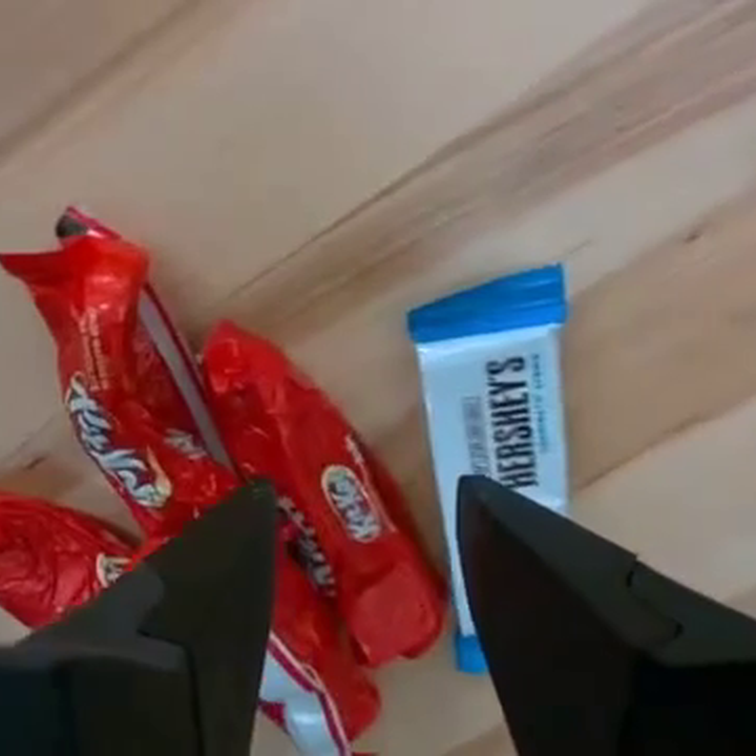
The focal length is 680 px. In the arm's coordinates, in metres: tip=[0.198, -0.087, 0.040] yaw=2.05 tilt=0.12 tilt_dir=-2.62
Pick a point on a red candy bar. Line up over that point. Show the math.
Red candy bar: at (292, 442)
Going straight down, the gripper lands at: (355, 434)
Gap right in the picture ≈ -0.013 m
Gap up in the picture ≈ 0.001 m
Picture right, in the arm's axes = (cos(yaw), sin(yaw)) = (cos(2.05), sin(2.05)) = (-0.461, 0.887)
Picture up, in the arm's axes = (-sin(yaw), cos(yaw)) = (-0.887, -0.461)
Move = gap right × picture right + gap up × picture up = -0.013 × (-0.461, 0.887) + 0.001 × (-0.887, -0.461) = (0.005, -0.012) m
New position = tip + move = (0.198, -0.087) + (0.005, -0.012) = (0.203, -0.099) m
Length of the move = √(0.005² + (-0.012)²) = 0.013 m
Lined up already (within 0.02 m)? 0.013 < 0.02, so yes
